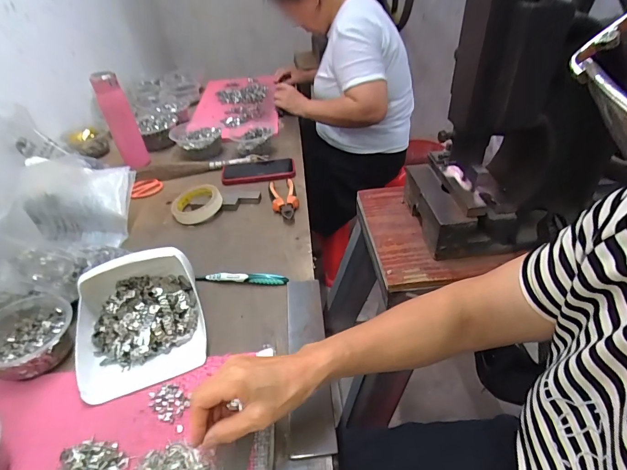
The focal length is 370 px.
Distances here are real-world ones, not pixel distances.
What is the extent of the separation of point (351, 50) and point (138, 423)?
972mm

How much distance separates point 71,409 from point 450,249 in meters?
0.579

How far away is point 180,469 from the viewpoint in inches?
14.30

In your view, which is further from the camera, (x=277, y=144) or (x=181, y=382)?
(x=277, y=144)

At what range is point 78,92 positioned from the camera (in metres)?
1.049

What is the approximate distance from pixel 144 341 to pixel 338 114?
30.40 inches

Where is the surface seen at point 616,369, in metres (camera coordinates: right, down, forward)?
(0.201, 0.089, 0.243)

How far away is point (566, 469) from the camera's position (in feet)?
0.928

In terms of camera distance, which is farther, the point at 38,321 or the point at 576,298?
the point at 38,321

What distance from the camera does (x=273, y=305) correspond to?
546 mm

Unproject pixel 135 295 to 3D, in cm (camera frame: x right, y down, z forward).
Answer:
(-24.5, 8.3, 50.5)

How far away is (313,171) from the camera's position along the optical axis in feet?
3.948

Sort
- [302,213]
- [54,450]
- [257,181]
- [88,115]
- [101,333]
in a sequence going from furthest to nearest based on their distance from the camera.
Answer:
[88,115], [257,181], [302,213], [101,333], [54,450]

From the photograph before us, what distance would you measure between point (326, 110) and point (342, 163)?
0.220m

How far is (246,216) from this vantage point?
724mm

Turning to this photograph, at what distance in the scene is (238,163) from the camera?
889 mm

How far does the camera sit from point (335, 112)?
3.341 ft

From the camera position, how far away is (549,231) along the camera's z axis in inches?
25.02

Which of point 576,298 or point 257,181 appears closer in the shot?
point 576,298

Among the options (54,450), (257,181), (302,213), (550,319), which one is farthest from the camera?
(257,181)

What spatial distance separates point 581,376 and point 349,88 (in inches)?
35.61

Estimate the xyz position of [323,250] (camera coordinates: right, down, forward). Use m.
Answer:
(0.042, 0.067, 1.556)

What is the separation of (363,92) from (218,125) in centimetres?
43.3
